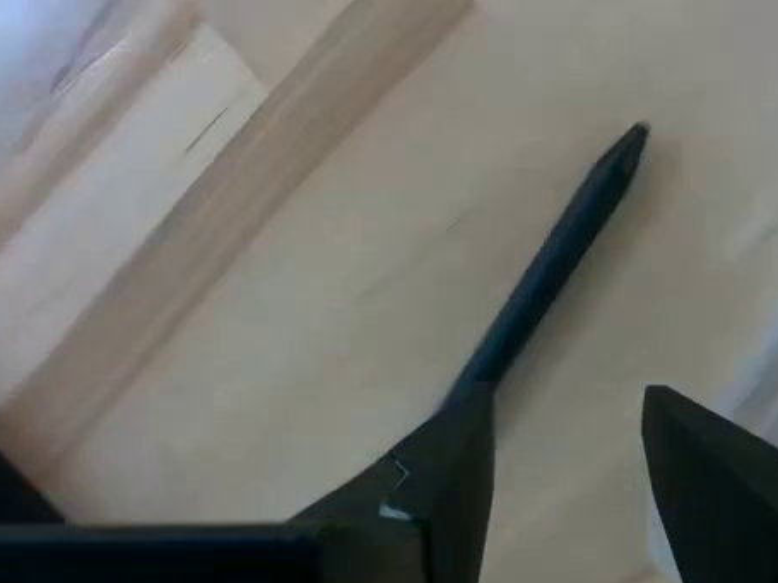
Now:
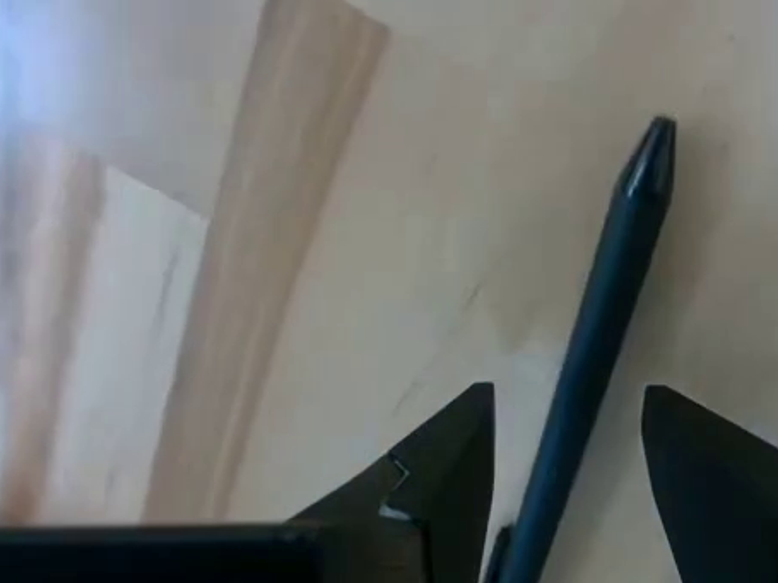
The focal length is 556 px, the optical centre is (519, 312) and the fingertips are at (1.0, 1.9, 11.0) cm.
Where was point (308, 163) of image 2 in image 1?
[373, 75]
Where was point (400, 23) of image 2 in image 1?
[486, 1]
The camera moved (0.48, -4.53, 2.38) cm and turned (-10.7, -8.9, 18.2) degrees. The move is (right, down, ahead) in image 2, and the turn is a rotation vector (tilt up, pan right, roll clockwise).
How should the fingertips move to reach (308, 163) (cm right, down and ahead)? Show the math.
In image 1: (373, 75)
Lens distortion: small
Corrected for the turn = (373, 75) rotated by (10.7, 8.9, -18.2) degrees = (366, 4)
Shift in y = 4 - 163 = -159 px
Pixels from centre = 4 - 312 = -308 px
Depth = (focal length × move down - pixels from centre × move ahead) / shift = (556 × (-4.53) - (-308) × 2.38) / (-159) = (-2518.68 - (-733.04)) / (-159) = -1785.64 / (-159) = 11.2 cm
Right of the camera = (x - centre x) × depth / focal length = (308 - 519) × 11.2 / 556 = -4.3 cm
Down from the camera = (y - centre y) × depth / focal length = (163 - 312) × 11.2 / 556 = -3.0 cm
From the fingertips = (right, down, depth) - fingertips = (-4.3, -3.0, 11.2) - (1.0, 1.9, 11.0) = (-5.3, -4.9, 0.2) cm
Between the fingers? no
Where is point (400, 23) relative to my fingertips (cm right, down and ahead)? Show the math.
In image 1: (486, 1)
Lens distortion: small
Corrected for the turn = (486, 1) rotated by (10.7, 8.9, -18.2) degrees = (448, -130)
Shift in y = -130 - 23 = -153 px
Pixels from centre = -130 - 312 = -442 px
Depth = (focal length × move down - pixels from centre × move ahead) / shift = (556 × (-4.53) - (-442) × 2.38) / (-153) = (-2518.68 - (-1051.96)) / (-153) = -1466.72 / (-153) = 9.6 cm
Right of the camera = (x - centre x) × depth / focal length = (400 - 519) × 9.6 / 556 = -2.1 cm
Down from the camera = (y - centre y) × depth / focal length = (23 - 312) × 9.6 / 556 = -5.0 cm
From the fingertips = (right, down, depth) - fingertips = (-2.1, -5.0, 9.6) - (1.0, 1.9, 11.0) = (-3.1, -6.9, -1.4) cm
Between the fingers? no
